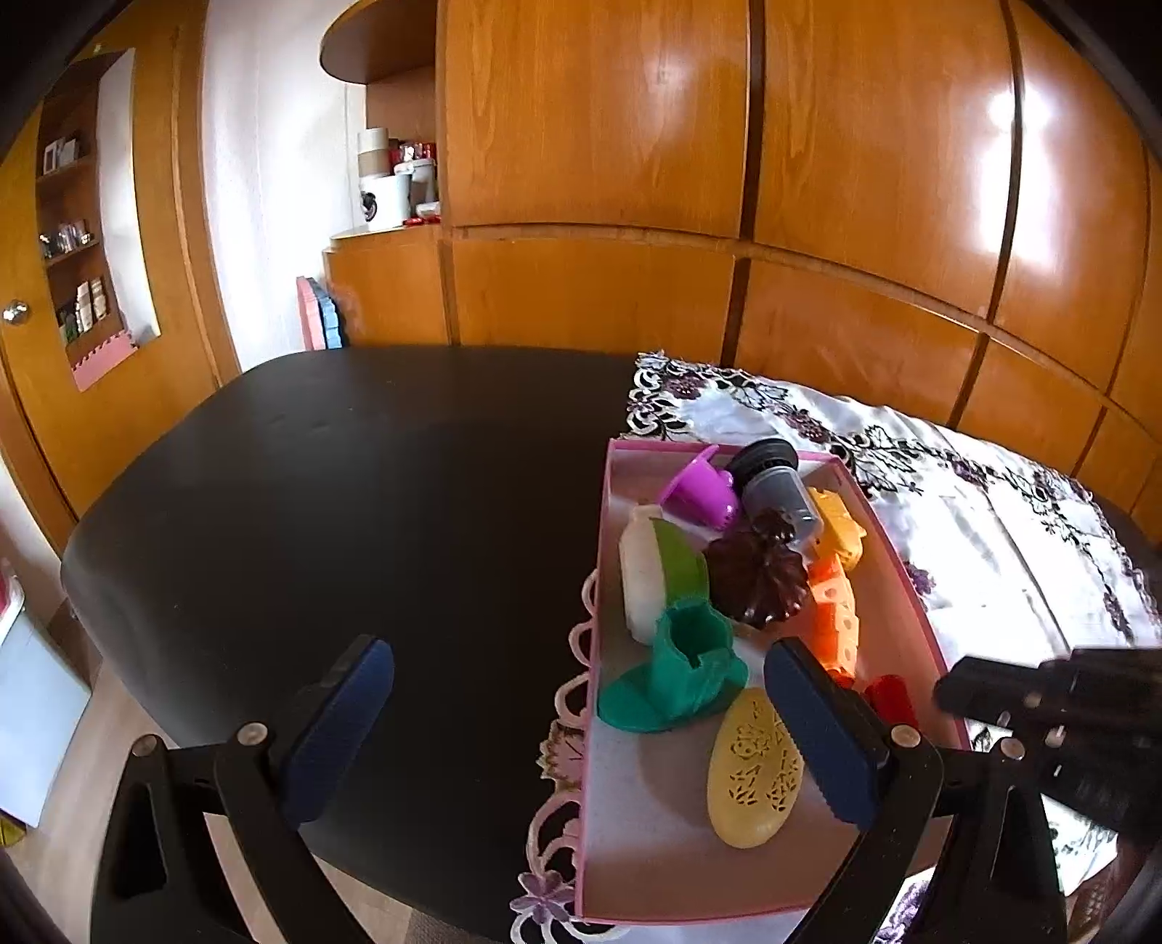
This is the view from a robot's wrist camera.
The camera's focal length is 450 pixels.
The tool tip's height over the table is 9.5 cm.
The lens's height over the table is 20.6 cm.
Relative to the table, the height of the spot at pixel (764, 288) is 10.4 cm.
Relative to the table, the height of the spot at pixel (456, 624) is 0.0 cm.
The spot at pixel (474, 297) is 6.4 cm above the table.
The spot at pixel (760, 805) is 3.1 cm above the table.
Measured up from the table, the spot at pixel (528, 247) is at 13.3 cm.
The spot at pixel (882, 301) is 12.4 cm above the table.
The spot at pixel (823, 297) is 10.9 cm above the table.
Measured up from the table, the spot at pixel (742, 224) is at 18.2 cm.
